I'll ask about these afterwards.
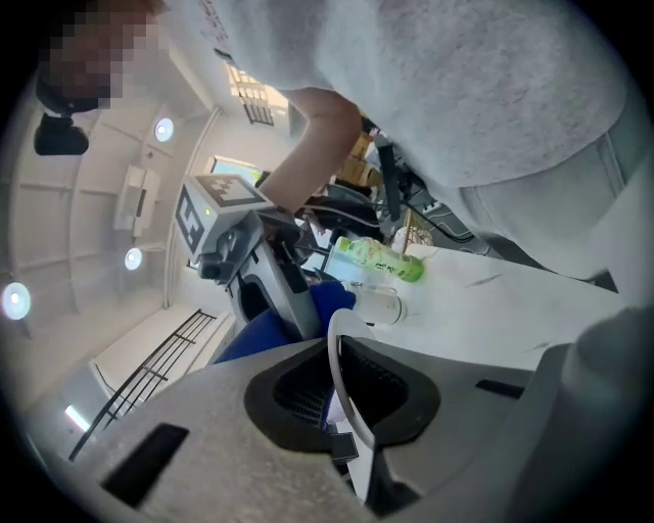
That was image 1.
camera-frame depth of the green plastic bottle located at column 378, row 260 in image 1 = 0.3 meters
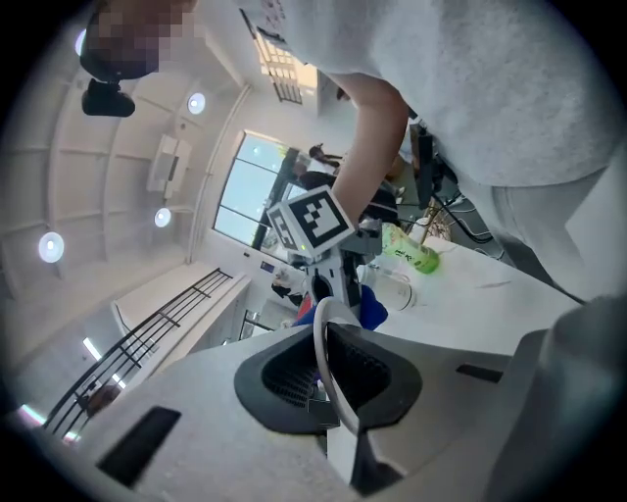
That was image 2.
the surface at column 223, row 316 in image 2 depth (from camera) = 3.4 meters
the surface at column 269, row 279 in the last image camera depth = 4.8 meters
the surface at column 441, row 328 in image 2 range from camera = 0.2 meters
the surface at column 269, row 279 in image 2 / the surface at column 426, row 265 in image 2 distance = 5.0 meters
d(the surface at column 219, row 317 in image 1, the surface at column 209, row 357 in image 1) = 1.5 meters
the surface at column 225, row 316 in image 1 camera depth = 3.9 meters
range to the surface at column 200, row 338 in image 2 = 2.3 meters
